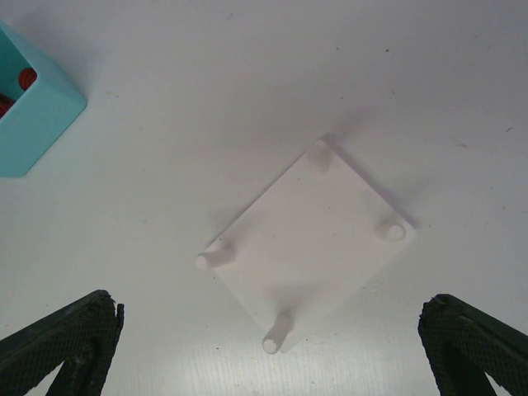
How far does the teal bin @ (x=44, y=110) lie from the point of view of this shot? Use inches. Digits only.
13.5
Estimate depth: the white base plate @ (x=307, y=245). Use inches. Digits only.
11.5
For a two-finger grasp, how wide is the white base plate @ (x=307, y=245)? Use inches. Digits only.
6.2
